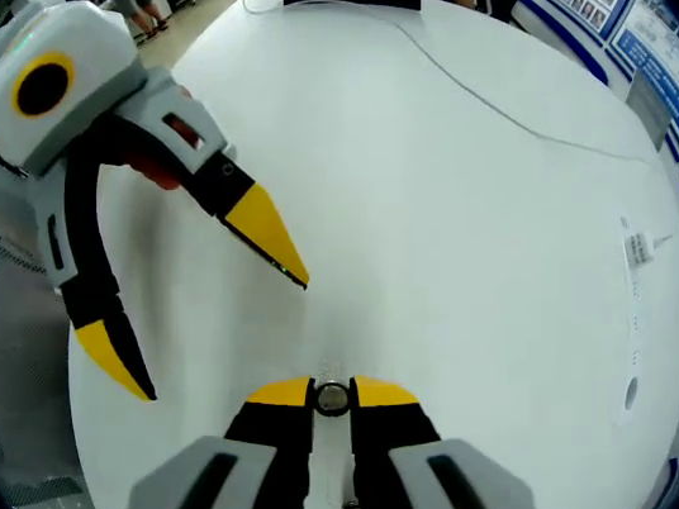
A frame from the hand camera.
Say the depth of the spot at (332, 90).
8.3 in.
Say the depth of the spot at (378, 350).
5.9 in.
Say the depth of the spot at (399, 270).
6.5 in.
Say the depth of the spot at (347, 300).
6.2 in.
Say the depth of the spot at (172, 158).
3.7 in.
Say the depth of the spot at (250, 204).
4.1 in.
